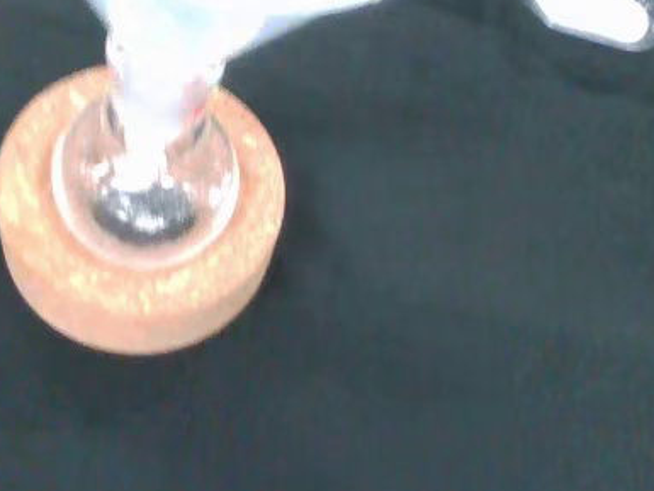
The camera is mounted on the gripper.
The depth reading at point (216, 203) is 29.0 cm.
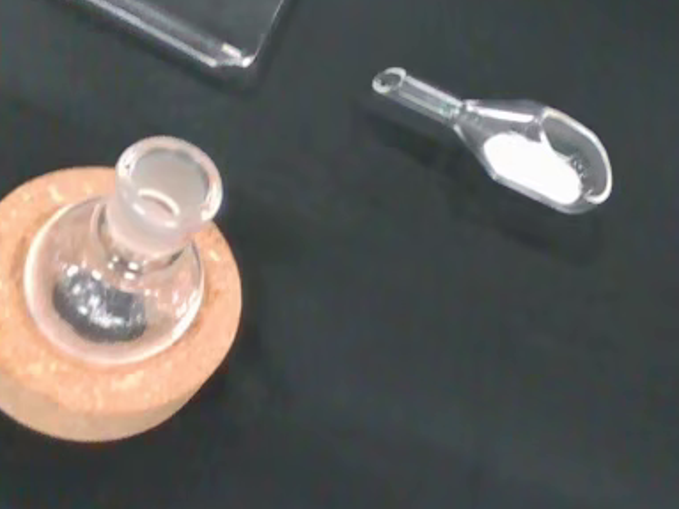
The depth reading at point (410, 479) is 36.8 cm.
